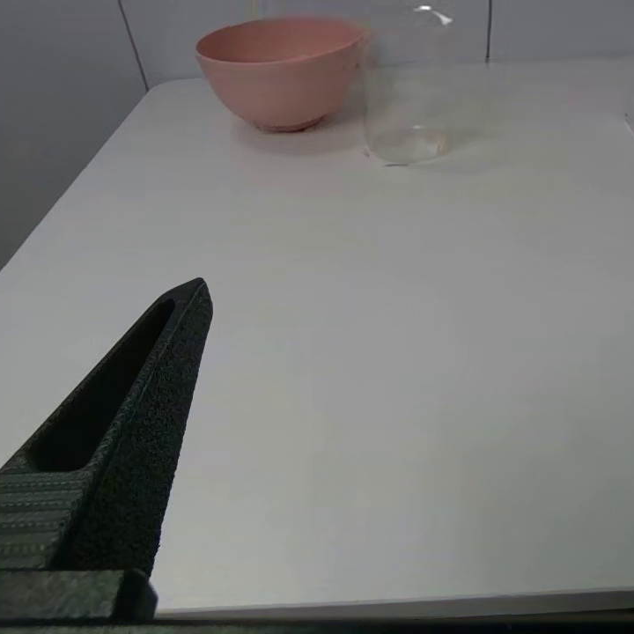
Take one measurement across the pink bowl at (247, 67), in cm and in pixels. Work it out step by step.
Actual size ≈ 12.9 cm
Opposite edges: (204, 74), (353, 74)
Size in the image = 353 − 204 = 149 px
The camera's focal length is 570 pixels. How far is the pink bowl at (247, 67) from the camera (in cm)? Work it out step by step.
Depth = focal length × actual size ÷ size in the image = 570 × 12.9 ÷ 149 = 49.3 cm
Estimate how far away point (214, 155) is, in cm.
50.1
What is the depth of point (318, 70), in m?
0.475
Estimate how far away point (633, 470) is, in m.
0.255
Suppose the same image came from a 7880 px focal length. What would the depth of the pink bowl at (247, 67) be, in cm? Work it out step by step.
Depth = focal length × actual size ÷ size in the image = 7880 × 12.9 ÷ 149 = 682.2 cm
